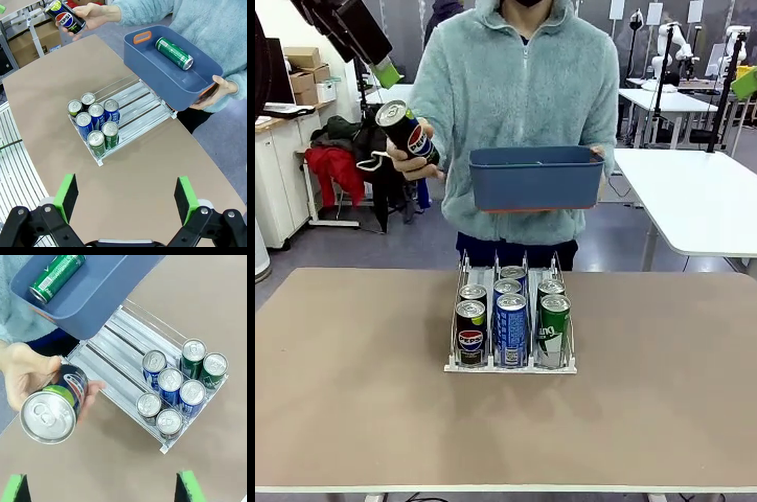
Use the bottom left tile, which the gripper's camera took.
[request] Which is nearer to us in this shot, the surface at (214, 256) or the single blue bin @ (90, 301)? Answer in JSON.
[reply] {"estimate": "single blue bin @ (90, 301)"}
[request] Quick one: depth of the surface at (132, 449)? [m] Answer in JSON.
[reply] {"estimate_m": 0.658}
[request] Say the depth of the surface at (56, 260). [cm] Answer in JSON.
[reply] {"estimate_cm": 53.6}
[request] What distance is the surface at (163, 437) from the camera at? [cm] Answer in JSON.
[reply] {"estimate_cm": 62.1}
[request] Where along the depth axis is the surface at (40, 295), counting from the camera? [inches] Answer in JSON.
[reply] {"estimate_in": 20.9}
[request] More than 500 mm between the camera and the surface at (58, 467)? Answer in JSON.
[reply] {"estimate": true}
